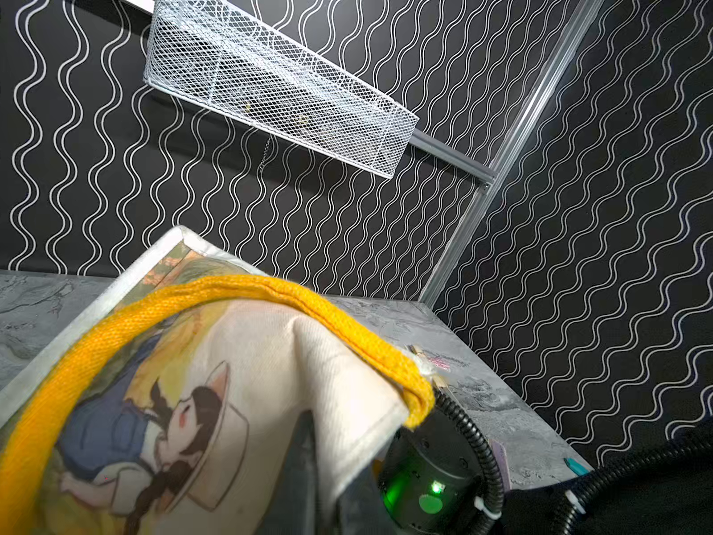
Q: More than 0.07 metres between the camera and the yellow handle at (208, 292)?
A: Yes
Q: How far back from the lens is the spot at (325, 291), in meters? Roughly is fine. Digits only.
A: 0.73
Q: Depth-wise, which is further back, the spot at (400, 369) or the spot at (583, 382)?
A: spot at (583, 382)
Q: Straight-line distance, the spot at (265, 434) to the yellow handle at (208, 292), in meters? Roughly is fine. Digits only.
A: 0.06
